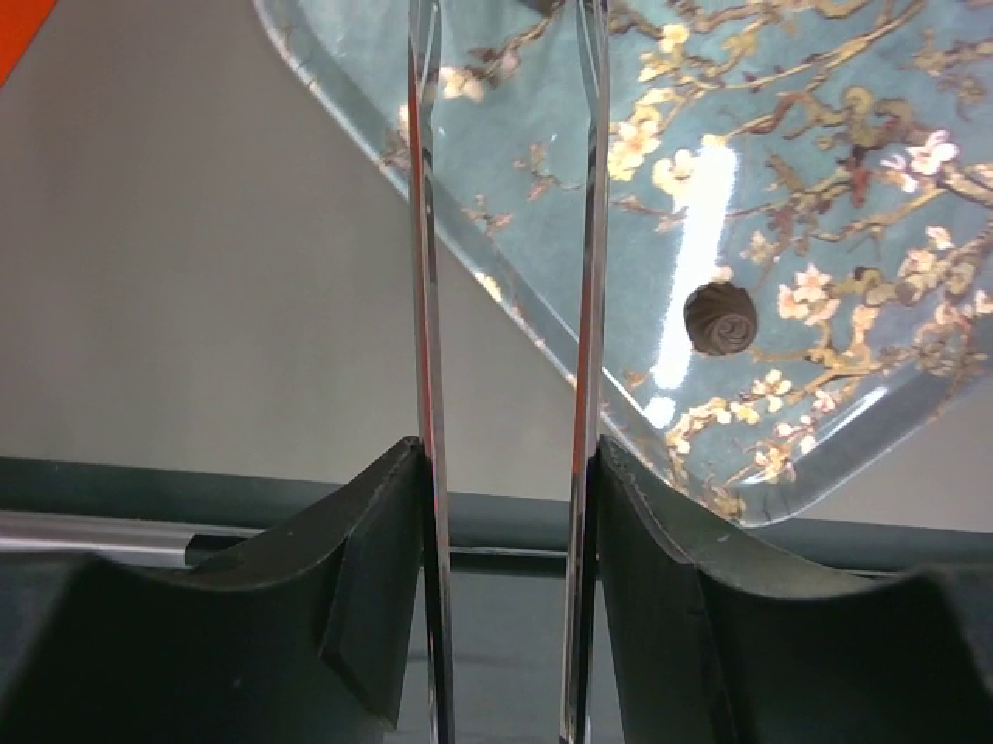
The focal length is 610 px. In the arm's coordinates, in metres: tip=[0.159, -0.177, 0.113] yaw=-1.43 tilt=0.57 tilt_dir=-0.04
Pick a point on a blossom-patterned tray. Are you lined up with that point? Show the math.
Blossom-patterned tray: pixel (801, 158)
Spot straight below the gripper: (482, 343)
Gap right in the image: about 0.121 m
Gap up in the image: about 0.070 m
Image right, in the arm's axes = (cos(yaw), sin(yaw)) = (cos(-1.43), sin(-1.43)) = (0.140, -0.990)
Image up, in the arm's axes = (-sin(yaw), cos(yaw)) = (0.990, 0.140)
Move = gap right * image right + gap up * image up = 0.121 * (0.140, -0.990) + 0.070 * (0.990, 0.140) = (0.086, -0.110) m
Goal = tip + move = (0.159, -0.177) + (0.086, -0.110) = (0.245, -0.287) m
Length of the move = sqrt(0.086^2 + (-0.110)^2) = 0.140 m
Lined up (within 0.02 m)? 0.140 >= 0.02, so no
